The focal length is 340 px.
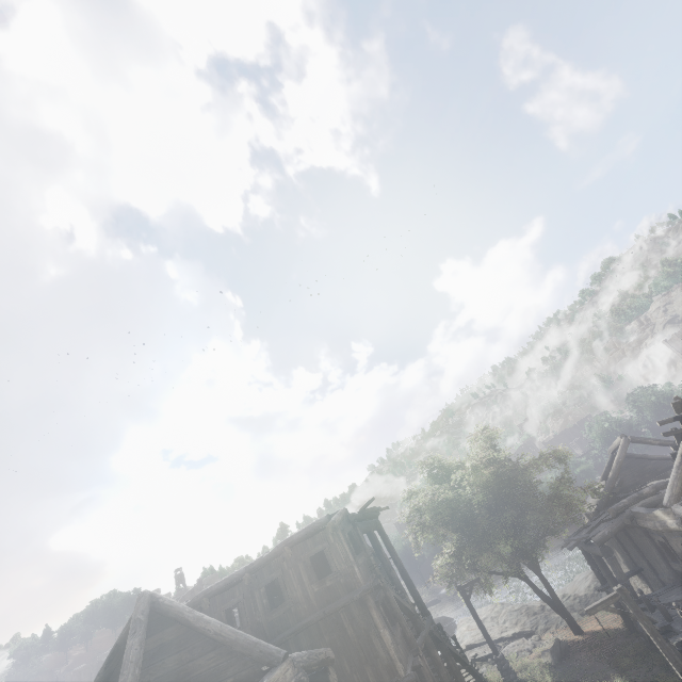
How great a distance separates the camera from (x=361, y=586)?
13.3 meters

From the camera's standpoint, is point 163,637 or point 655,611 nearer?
point 163,637

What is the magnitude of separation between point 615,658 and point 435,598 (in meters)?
41.3

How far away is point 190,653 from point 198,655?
1.04 feet

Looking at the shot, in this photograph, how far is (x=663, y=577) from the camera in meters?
17.0

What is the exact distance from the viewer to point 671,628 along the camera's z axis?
12.8 metres

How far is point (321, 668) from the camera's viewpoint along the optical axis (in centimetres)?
1074

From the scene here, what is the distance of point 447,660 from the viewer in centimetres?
1680

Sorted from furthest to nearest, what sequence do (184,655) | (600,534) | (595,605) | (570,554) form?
(570,554) → (600,534) → (595,605) → (184,655)

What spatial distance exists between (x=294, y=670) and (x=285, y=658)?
422 mm

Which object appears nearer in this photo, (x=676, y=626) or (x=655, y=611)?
(x=676, y=626)

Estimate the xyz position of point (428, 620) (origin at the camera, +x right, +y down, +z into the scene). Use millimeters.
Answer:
(4423, 14073, 17156)

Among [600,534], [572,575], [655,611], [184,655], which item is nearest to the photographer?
[184,655]

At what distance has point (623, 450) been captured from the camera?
72.9 ft

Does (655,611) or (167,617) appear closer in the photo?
(167,617)

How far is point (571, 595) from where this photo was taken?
26219 mm

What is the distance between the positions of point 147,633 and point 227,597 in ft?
15.6

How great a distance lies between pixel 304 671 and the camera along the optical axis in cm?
928

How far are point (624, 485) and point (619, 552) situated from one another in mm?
5746

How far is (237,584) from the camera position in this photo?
15016 mm

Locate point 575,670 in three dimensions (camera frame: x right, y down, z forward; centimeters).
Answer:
(1209, 1697, 1755)

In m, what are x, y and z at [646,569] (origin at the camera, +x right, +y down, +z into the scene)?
(16.48, 12.34, 18.41)

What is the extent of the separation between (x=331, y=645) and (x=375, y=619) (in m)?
1.96
